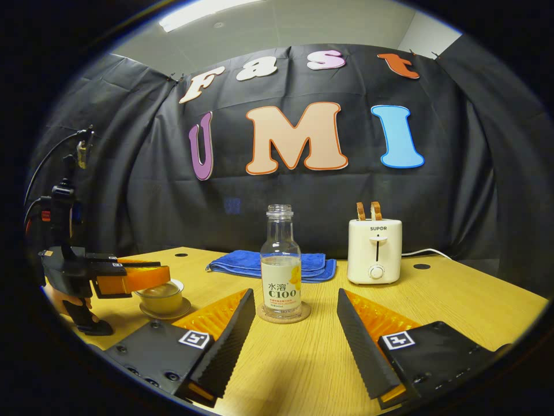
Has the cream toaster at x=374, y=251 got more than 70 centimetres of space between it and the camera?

No

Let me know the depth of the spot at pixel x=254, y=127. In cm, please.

69.6 centimetres

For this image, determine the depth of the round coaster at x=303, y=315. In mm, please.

250 millimetres

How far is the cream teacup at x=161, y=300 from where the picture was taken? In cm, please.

20.0 centimetres

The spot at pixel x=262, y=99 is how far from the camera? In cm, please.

68.4 centimetres

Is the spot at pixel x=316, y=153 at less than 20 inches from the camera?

No

